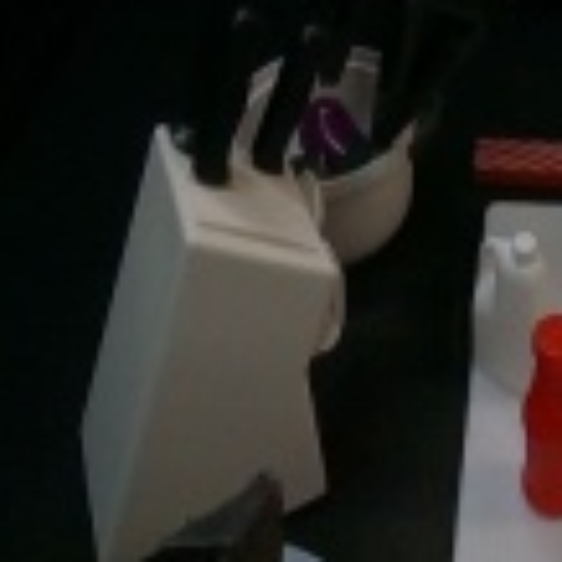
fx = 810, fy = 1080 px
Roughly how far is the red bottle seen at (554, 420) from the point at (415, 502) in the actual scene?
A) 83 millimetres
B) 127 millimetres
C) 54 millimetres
A
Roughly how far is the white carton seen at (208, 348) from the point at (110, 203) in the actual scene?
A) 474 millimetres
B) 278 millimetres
B
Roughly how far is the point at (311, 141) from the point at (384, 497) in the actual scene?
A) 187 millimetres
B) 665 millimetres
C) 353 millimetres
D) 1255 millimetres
A
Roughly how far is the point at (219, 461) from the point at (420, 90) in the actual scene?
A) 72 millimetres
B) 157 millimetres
B
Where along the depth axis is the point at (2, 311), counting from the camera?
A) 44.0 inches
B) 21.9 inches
B
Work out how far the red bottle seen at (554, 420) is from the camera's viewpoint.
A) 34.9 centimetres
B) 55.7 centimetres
A
